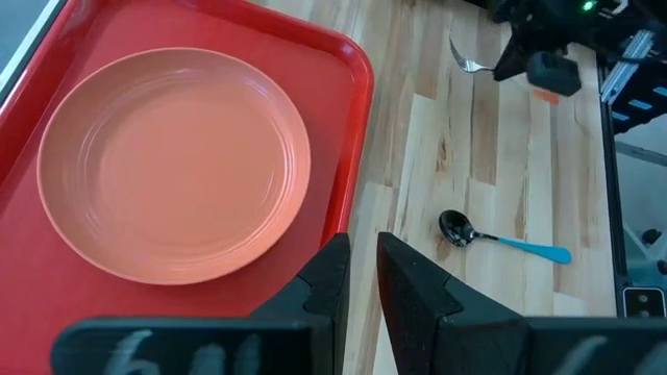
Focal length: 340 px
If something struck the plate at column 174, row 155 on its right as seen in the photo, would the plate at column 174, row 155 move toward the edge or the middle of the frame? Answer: the edge
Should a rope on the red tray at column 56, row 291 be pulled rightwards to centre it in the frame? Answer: yes
